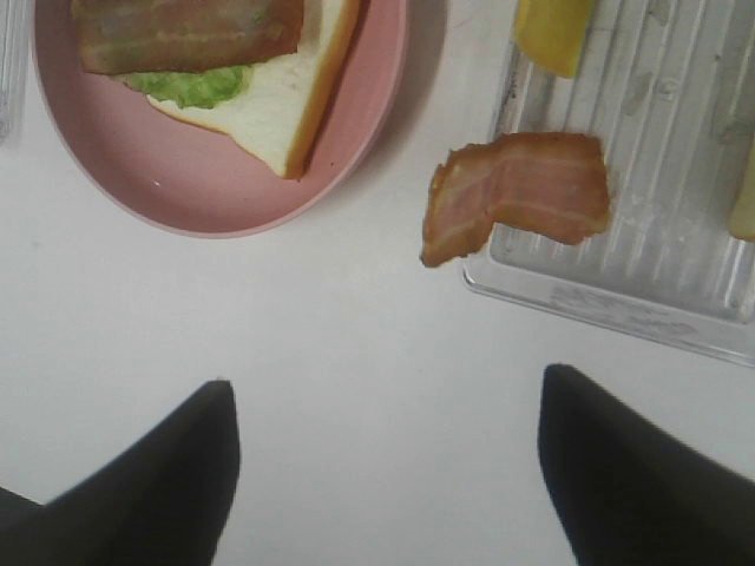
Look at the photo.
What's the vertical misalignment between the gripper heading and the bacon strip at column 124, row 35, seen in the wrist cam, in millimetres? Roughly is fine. 71 mm up
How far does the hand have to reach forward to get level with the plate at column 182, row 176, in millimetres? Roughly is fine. 223 mm
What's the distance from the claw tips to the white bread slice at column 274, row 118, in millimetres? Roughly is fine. 201 mm
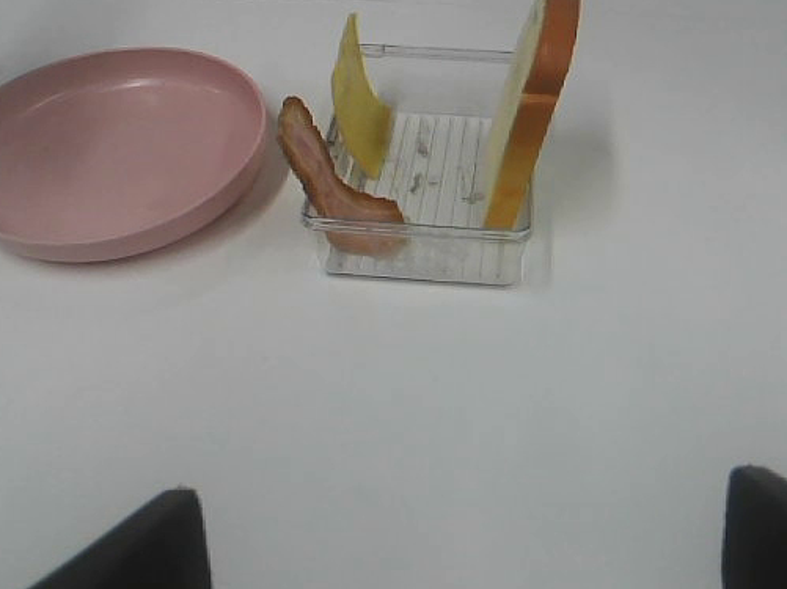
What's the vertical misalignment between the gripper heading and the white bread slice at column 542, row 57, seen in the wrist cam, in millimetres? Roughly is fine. 57 mm up
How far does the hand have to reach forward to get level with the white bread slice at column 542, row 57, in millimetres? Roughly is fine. 339 mm
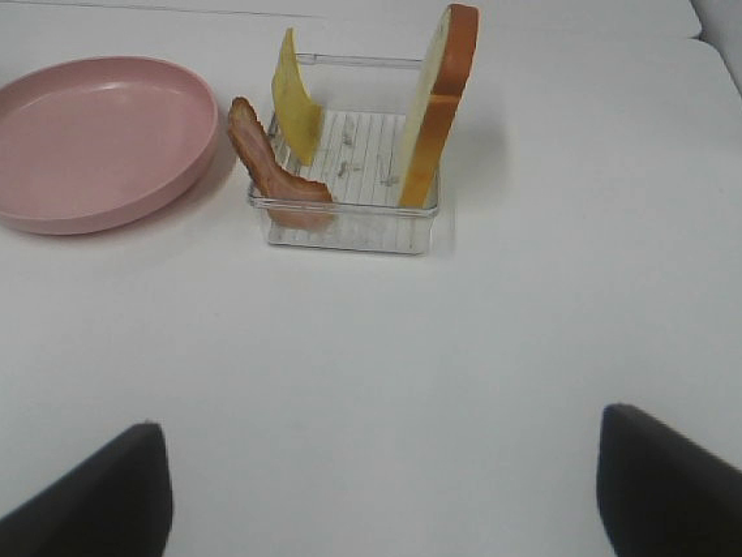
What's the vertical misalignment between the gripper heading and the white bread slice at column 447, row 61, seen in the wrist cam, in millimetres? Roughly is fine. 59 mm up
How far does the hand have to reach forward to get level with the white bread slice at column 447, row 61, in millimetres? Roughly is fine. 339 mm
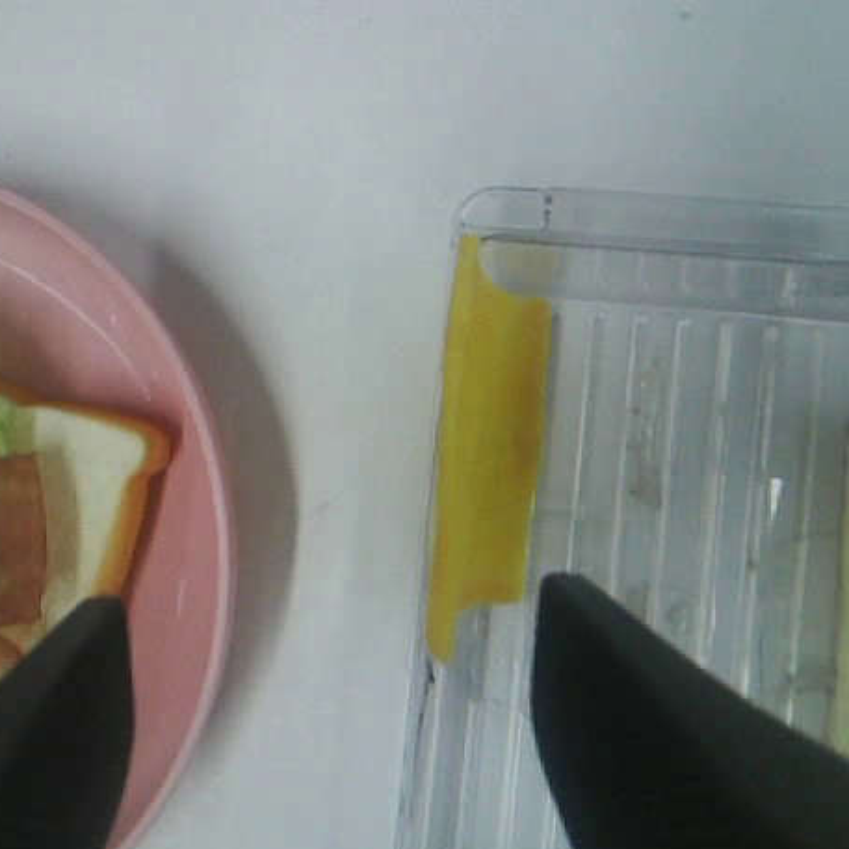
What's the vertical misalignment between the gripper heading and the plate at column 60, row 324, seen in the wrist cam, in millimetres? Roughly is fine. 1 mm up
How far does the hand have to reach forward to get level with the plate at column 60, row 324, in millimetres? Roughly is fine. 157 mm
